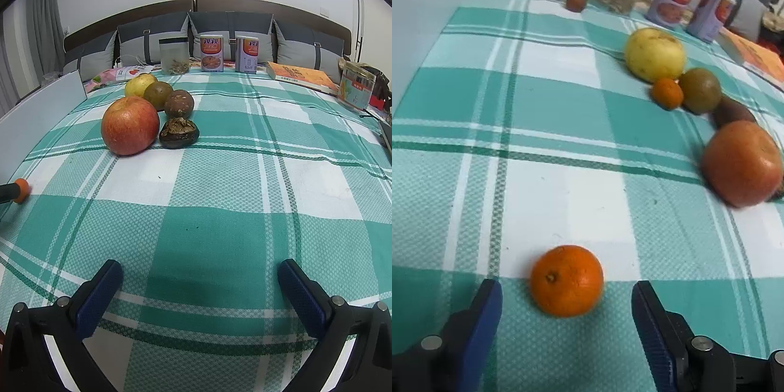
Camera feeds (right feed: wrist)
Q: Of the small orange mandarin at (x=567, y=280) and the yellow pear-like fruit at (x=655, y=54), which one is farther from the camera?
A: yellow pear-like fruit
Q: Which one is farther, camera-wise: the red apple at (x=743, y=163) or the green-brown fruit at (x=700, y=90)?
A: green-brown fruit
Q: Could you tell me the width of the small orange mandarin at (x=567, y=280) in cm? Digits only.
A: 3
Q: How much distance separates the camera from the small brown fruit at (x=575, y=2) in cm? Digits only.
A: 35
